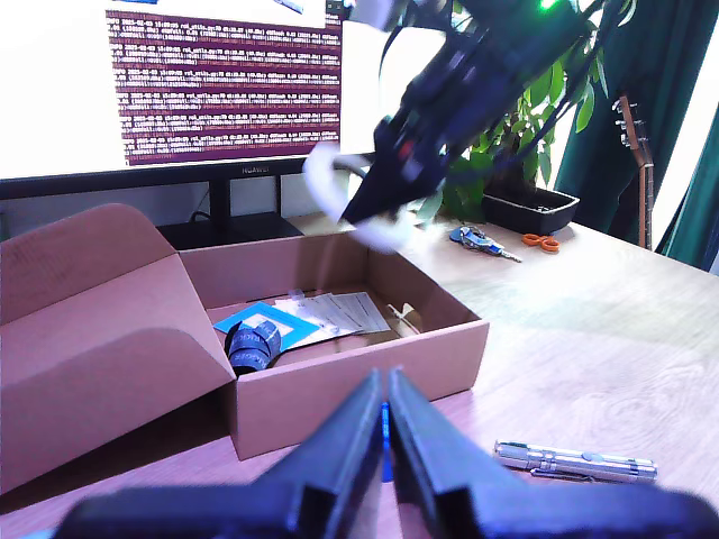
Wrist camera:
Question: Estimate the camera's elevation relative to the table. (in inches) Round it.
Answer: 11

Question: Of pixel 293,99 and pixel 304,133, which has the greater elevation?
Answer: pixel 293,99

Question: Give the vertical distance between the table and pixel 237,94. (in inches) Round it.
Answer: 8

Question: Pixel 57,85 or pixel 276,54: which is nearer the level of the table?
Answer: pixel 57,85

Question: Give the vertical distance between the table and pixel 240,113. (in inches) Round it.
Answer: 7

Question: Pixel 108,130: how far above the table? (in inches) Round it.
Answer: 6

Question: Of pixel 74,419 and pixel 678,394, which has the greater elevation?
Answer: pixel 74,419

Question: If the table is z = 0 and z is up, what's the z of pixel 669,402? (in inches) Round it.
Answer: 0

